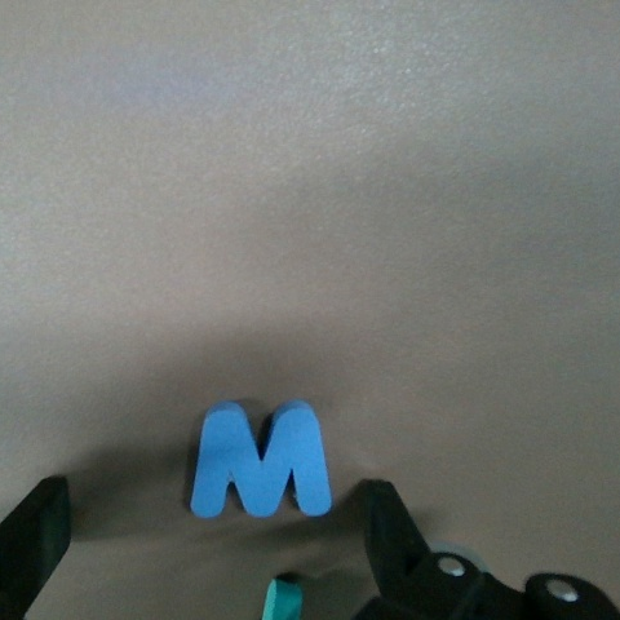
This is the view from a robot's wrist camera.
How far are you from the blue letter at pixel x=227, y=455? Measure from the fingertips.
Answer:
4.0 centimetres, roughly.
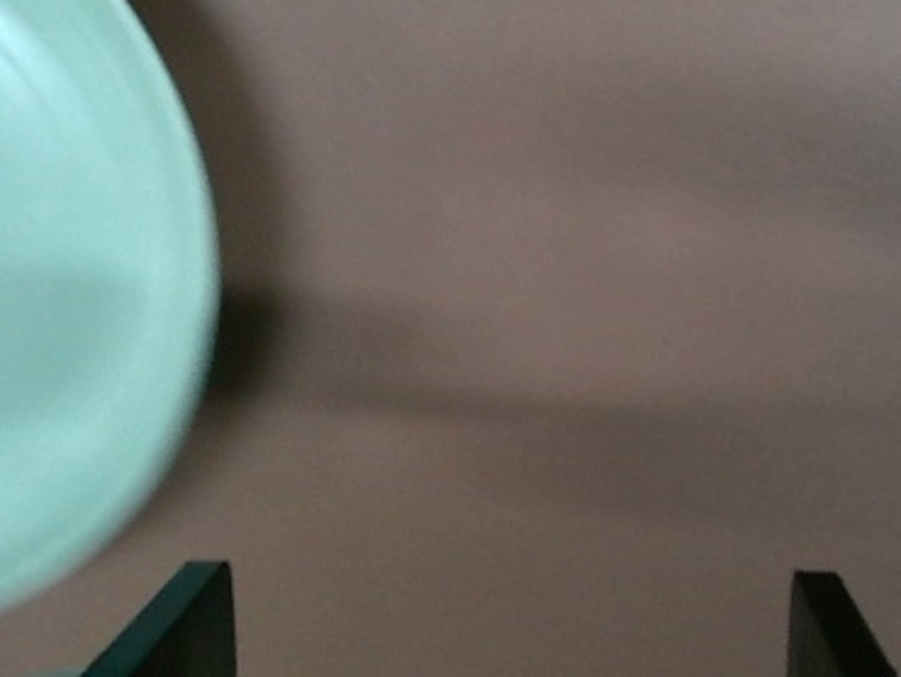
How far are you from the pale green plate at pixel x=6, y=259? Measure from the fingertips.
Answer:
15.5 centimetres, roughly.
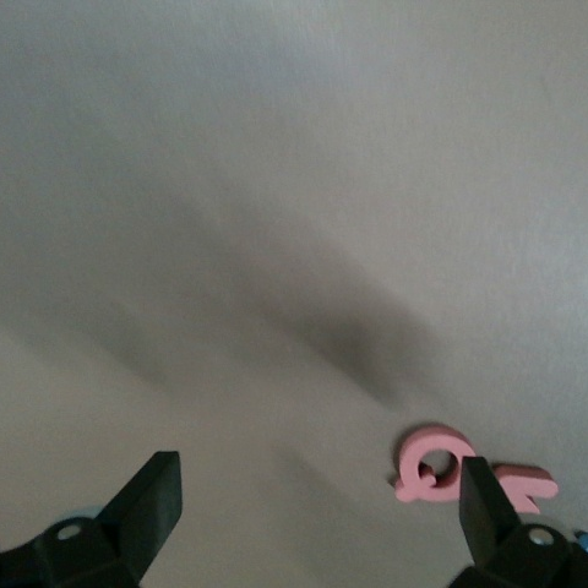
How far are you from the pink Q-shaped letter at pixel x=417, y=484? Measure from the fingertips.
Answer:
5.6 centimetres, roughly.
